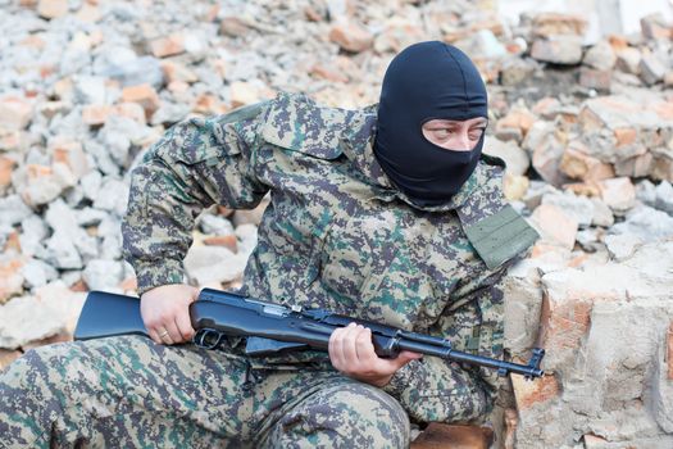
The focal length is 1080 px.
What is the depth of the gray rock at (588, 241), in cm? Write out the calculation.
Edges: (575, 241), (601, 241)
Physical span ≈ 10.9 cm
Span in pixels = 601 - 575 = 26 px
Distance from the camera = focal length · physical span / span in pixels = 1080 · 10.9 / 26 = 452.8 cm
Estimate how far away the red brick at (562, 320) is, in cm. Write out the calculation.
Edges: (569, 294), (561, 349)
Physical span ≈ 16.8 cm
Span in pixels = √((569 - 561)² + (349 - 294)²) = 56 px
Distance from the camera = focal length · physical span / span in pixels = 1080 · 16.8 / 56 = 324.0 cm
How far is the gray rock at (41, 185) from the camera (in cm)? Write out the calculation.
Edges: (20, 197), (66, 164)
Physical span ≈ 27.9 cm
Span in pixels = √((66 - 20)² + (197 - 164)²) = 57 px
Distance from the camera = focal length · physical span / span in pixels = 1080 · 27.9 / 57 = 528.6 cm
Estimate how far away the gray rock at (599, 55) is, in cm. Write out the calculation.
Edges: (582, 60), (616, 60)
Physical span ≈ 23.0 cm
Span in pixels = 616 - 582 = 34 px
Distance from the camera = focal length · physical span / span in pixels = 1080 · 23.0 / 34 = 730.6 cm
